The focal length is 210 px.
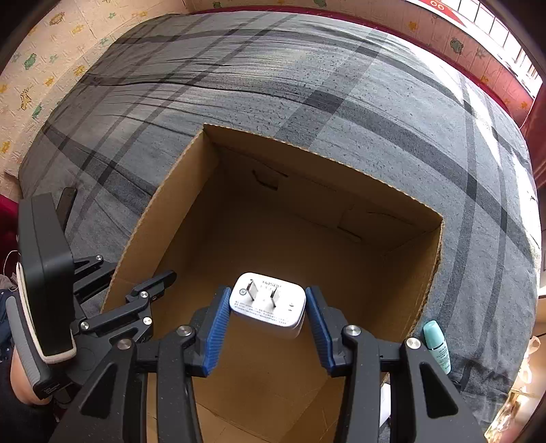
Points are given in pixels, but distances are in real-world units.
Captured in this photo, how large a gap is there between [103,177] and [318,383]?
0.49m

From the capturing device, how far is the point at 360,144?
0.884 feet

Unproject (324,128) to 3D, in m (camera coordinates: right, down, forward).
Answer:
(0.083, -0.163, 0.282)

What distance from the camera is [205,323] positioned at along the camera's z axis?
8.0cm

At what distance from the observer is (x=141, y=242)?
0.500 ft

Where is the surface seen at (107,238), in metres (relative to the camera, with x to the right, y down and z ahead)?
(-0.265, 0.003, 0.271)

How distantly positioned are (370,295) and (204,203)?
0.682ft

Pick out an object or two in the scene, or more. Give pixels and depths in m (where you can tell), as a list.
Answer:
- white plug adapter (268, 305): 0.102 m
- small teal bottle (436, 345)
- open cardboard box (341, 177): 0.143 m

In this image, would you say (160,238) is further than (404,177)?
No

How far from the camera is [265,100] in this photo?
1.030 ft

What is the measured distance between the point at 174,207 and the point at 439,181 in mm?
361

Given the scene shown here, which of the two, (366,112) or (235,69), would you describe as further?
(235,69)

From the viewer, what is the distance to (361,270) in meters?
0.22

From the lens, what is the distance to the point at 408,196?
0.399 feet

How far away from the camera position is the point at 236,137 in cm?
16.2

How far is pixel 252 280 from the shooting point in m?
0.11

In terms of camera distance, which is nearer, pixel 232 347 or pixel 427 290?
pixel 427 290

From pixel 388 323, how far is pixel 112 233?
1.254 feet
